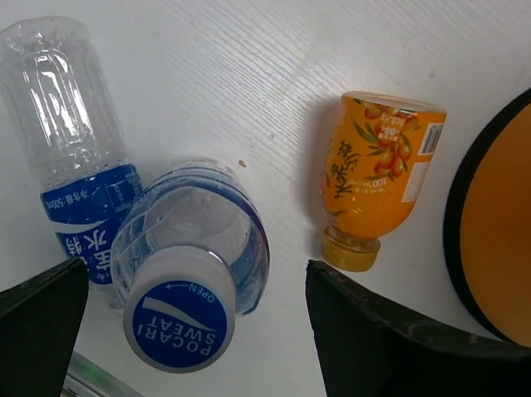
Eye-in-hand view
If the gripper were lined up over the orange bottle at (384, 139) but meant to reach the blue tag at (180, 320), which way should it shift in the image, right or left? left
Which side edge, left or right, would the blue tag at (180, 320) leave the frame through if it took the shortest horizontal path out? left
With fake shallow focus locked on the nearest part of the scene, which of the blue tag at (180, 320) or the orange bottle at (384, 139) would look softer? the orange bottle
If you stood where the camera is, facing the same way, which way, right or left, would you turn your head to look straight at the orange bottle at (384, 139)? right
